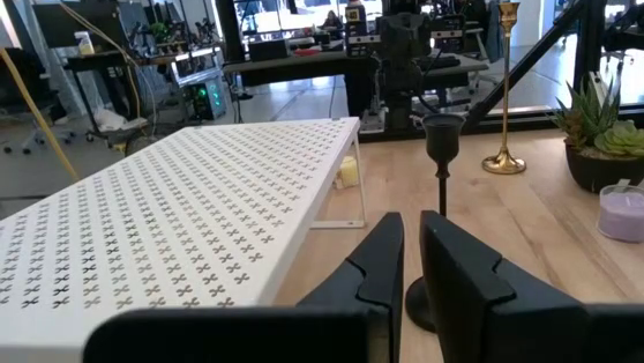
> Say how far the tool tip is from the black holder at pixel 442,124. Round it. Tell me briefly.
About 17cm straight-line.
